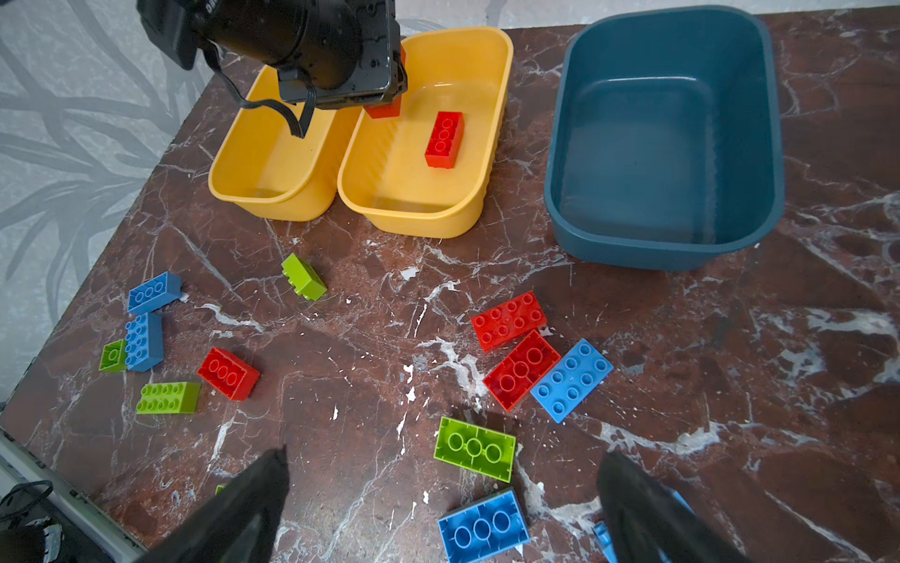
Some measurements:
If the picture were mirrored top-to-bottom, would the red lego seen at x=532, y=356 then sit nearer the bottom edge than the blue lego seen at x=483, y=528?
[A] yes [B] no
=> A
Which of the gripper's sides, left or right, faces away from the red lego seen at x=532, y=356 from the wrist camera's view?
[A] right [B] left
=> B
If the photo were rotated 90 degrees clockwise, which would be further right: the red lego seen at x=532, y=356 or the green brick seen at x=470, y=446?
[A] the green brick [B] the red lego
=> B
